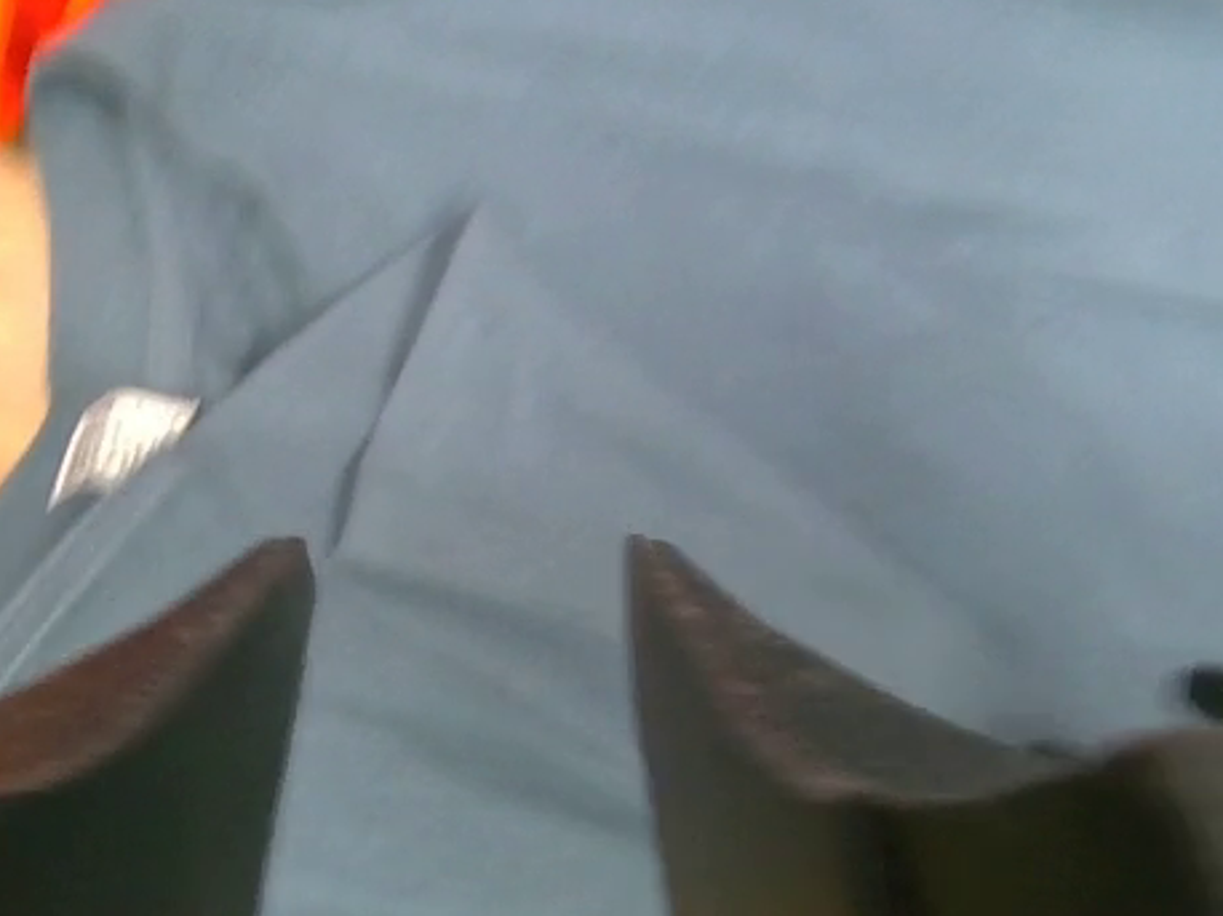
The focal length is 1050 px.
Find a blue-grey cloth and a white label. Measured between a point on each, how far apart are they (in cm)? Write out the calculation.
Blue-grey cloth: at (770, 177), depth ~ 28.6 cm
White label: at (121, 428), depth ~ 25.4 cm
Difference in the image plane ~ 18.0 cm
Depth difference = 28.6 - 25.4 = 3.2 cm
Distance = sqrt(difference in the image plane**2 + depth difference**2) = sqrt(18.0**2 + 3.2**2) = 18.3 cm
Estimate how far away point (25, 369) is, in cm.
24.9
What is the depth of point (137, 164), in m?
0.25
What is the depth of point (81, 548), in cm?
25.4
